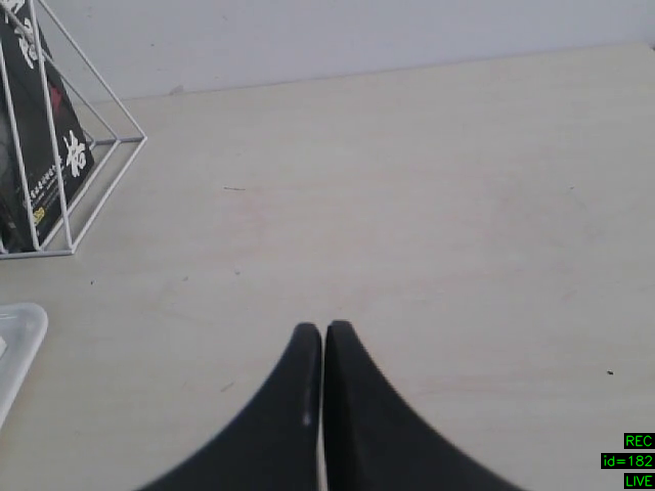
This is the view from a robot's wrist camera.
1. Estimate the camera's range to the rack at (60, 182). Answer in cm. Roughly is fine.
44
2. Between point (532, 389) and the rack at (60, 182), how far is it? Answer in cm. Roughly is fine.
40
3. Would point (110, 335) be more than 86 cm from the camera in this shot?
No.
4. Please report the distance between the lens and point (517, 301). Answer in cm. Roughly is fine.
33
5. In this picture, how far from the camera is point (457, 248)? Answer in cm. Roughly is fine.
37
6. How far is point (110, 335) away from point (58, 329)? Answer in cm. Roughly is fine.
4
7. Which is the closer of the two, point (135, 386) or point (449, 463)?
point (449, 463)
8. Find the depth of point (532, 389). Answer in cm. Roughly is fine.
28
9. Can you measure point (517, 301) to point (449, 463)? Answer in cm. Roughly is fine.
28
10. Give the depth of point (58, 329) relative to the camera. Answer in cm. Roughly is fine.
36
